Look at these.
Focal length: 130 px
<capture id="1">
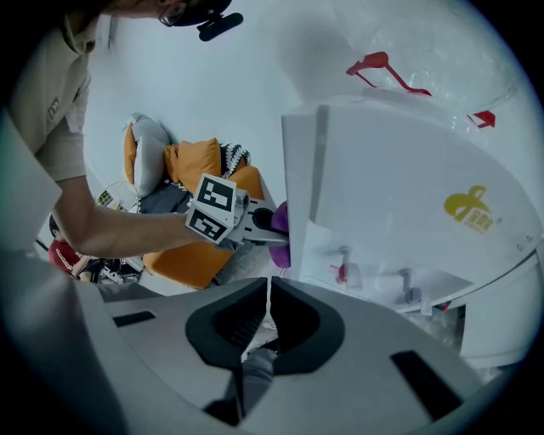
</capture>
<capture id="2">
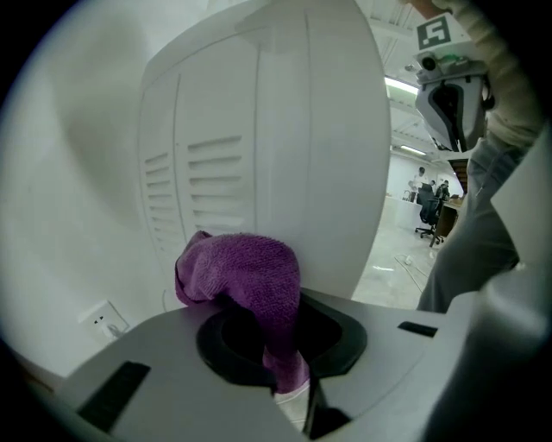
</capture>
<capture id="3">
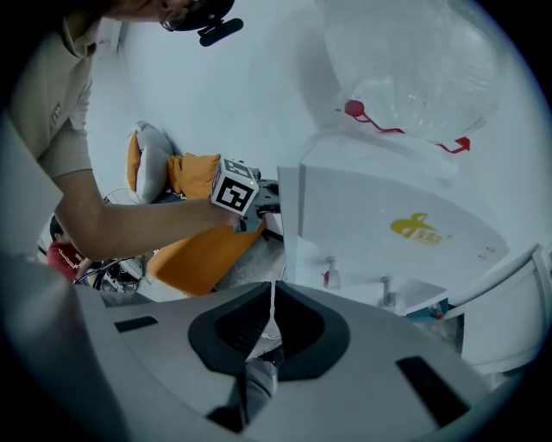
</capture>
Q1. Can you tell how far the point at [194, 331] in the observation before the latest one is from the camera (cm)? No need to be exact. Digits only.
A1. 4

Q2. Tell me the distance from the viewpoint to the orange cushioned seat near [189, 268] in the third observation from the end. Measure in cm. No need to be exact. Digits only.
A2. 50

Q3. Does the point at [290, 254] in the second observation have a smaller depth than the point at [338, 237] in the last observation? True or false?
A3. true

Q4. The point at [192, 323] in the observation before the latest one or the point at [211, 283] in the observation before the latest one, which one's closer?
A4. point at [192, 323] in the observation before the latest one

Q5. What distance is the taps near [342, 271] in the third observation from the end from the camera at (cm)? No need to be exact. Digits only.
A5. 14

